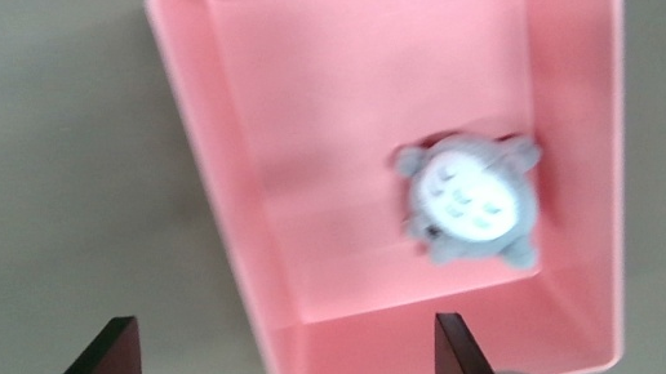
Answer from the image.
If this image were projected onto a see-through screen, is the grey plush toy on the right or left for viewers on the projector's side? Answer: right
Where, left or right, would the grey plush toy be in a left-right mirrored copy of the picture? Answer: left
